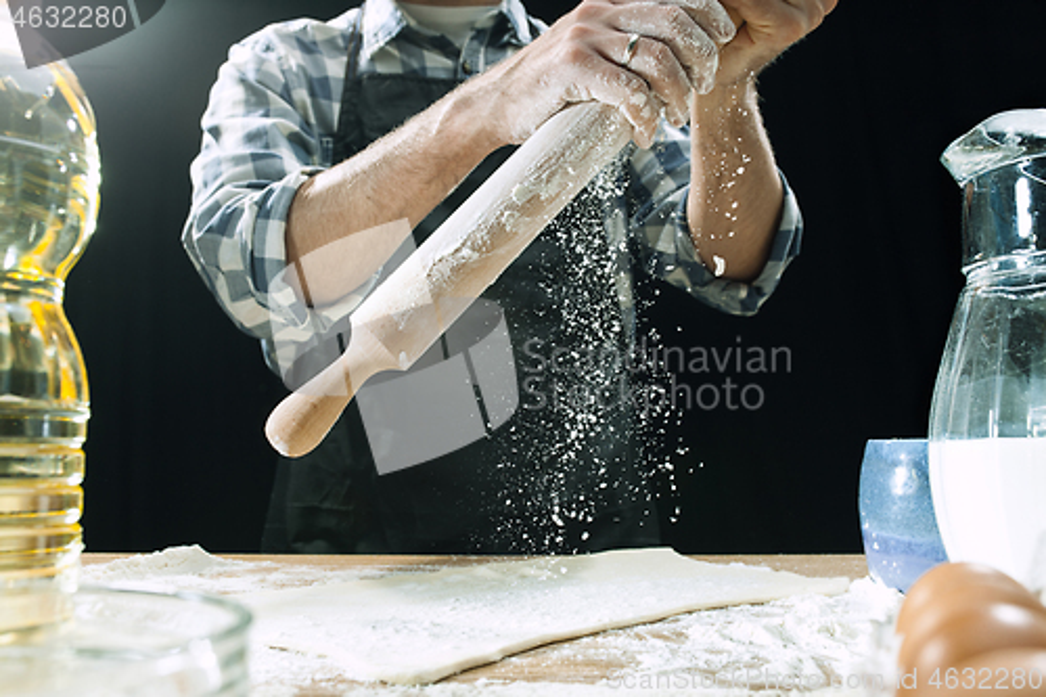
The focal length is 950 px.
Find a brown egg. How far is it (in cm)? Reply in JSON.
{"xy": [946, 582], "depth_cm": 40.6}
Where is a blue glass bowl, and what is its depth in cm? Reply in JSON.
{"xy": [898, 511], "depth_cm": 63.7}
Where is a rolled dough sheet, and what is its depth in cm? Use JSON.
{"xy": [503, 608], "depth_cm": 64.4}
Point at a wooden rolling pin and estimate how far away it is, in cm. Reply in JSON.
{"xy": [455, 266], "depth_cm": 61.9}
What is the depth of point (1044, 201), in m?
0.533
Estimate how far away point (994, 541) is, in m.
0.512
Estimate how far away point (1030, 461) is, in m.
0.500
